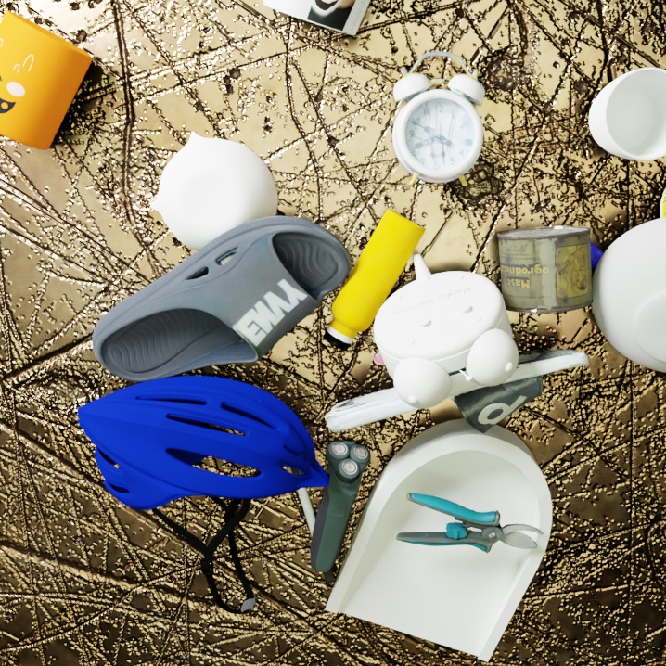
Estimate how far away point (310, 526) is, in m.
0.903
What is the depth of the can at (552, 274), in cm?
82.9
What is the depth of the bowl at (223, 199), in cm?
81.5
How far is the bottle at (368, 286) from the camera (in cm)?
84.4
